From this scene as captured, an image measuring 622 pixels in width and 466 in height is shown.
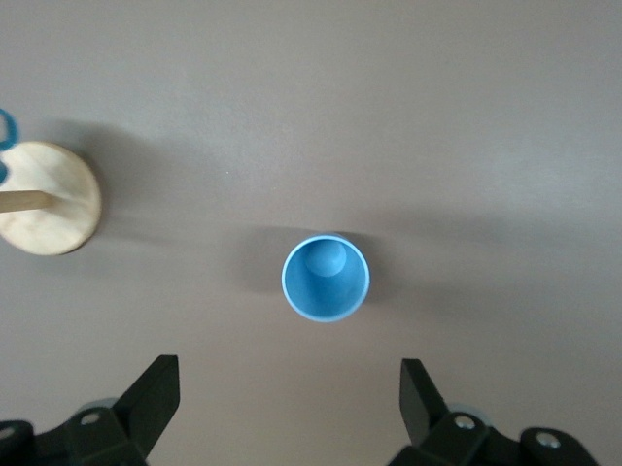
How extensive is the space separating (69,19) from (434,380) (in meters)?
0.59

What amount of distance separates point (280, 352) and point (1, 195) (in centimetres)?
33.9

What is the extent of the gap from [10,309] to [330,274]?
0.40 m

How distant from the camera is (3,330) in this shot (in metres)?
0.47

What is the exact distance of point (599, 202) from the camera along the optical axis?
0.42 metres

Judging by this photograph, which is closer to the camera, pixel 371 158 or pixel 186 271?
pixel 371 158

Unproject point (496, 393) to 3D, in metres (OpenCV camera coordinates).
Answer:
(0.225, 0.194, 0.462)

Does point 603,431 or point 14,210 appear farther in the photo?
point 603,431

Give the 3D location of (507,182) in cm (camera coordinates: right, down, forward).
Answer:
(21.8, -6.2, 42.1)

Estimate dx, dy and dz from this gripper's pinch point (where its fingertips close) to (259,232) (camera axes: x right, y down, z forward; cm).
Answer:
(-5.4, -6.8, 27.6)

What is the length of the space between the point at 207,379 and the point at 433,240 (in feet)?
1.07

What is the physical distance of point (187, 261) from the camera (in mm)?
448

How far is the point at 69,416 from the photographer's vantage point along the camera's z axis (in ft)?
1.60

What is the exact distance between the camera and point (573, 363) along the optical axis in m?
0.45

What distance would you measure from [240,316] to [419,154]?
0.927 ft

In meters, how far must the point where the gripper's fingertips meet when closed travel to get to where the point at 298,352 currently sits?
0.31

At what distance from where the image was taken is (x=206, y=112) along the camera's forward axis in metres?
0.42

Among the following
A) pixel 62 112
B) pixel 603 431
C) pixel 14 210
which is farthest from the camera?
pixel 603 431

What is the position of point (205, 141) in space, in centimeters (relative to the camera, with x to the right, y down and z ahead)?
(-12.3, -10.9, 42.5)

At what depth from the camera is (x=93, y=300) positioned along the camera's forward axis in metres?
0.46

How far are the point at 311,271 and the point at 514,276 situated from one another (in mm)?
238

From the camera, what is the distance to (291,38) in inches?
15.94

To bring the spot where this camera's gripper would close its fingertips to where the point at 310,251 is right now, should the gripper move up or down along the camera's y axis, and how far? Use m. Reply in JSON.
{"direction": "up", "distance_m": 0.045}

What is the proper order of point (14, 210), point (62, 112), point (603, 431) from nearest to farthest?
point (14, 210), point (62, 112), point (603, 431)

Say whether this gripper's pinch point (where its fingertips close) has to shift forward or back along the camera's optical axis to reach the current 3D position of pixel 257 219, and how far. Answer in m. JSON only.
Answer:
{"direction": "forward", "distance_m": 0.273}

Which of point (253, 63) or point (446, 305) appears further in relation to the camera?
point (446, 305)

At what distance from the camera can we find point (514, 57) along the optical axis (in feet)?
1.31
